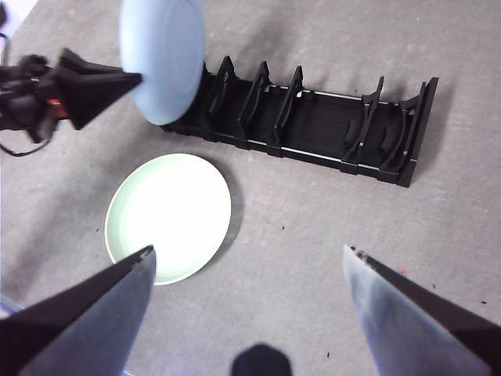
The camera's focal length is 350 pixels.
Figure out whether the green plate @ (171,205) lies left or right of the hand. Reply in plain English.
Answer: To bring the tool in line with the green plate @ (171,205), nudge it left.
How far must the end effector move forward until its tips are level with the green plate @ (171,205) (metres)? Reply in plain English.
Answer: Ignoring sideways offset, the green plate @ (171,205) is ahead of the fingertips along the gripper's pointing direction by 0.387 metres.
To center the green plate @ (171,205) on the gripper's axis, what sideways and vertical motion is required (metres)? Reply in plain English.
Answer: The in-plane displacement from the gripper axis to the green plate @ (171,205) amounts to 0.132 metres to the left and 0.154 metres down.
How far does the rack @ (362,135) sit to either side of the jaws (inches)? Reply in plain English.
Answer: The TCP must translate sideways to align with the rack @ (362,135), by 5.3 inches to the right.
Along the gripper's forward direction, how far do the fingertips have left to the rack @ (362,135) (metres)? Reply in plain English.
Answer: Projected onto the approach axis, the distance from the fingertips to the rack @ (362,135) comes to 0.323 metres.
